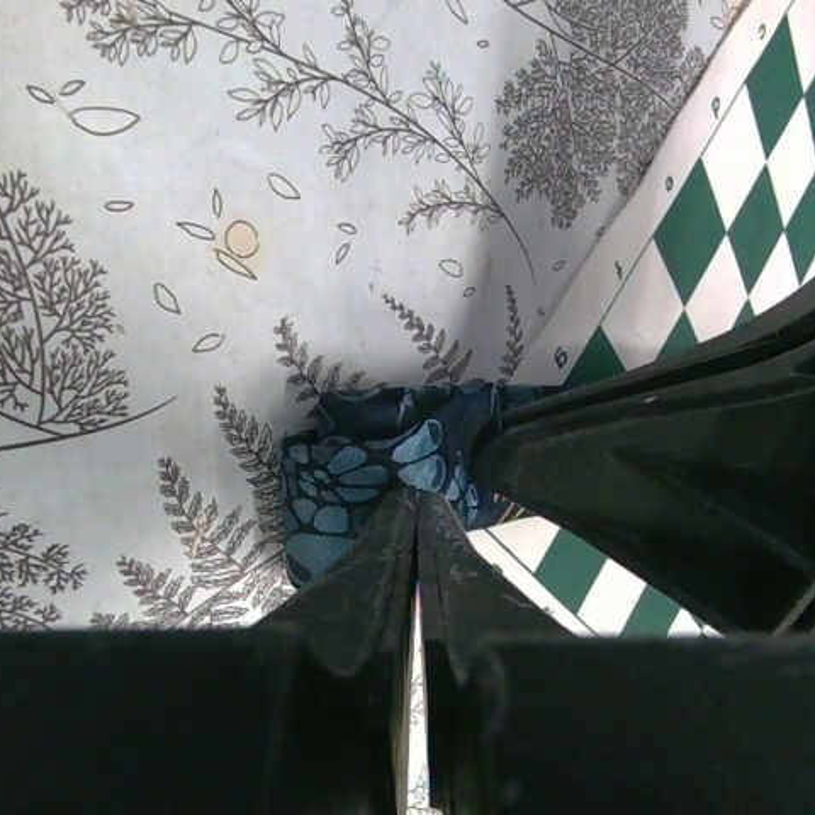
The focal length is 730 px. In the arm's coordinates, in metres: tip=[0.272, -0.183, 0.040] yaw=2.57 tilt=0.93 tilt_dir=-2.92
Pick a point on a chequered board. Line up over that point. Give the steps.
Chequered board: pixel (722, 204)
Spot straight below the gripper: (324, 469)
Offset right in the image ~ 0.176 m
Offset up in the image ~ 0.062 m
Image right, in the arm's axes = (cos(yaw), sin(yaw)) = (cos(2.57), sin(2.57)) = (-0.841, 0.541)
Image up, in the arm's axes = (-sin(yaw), cos(yaw)) = (-0.541, -0.841)
Move = offset right * image right + offset up * image up = 0.176 * (-0.841, 0.541) + 0.062 * (-0.541, -0.841) = (-0.182, 0.043) m
New position = tip + move = (0.272, -0.183) + (-0.182, 0.043) = (0.090, -0.140) m
Distance to move = sqrt((-0.182)**2 + 0.043**2) = 0.187 m
Lined up before the move (within 0.02 m)? 0.187 >= 0.02, so no
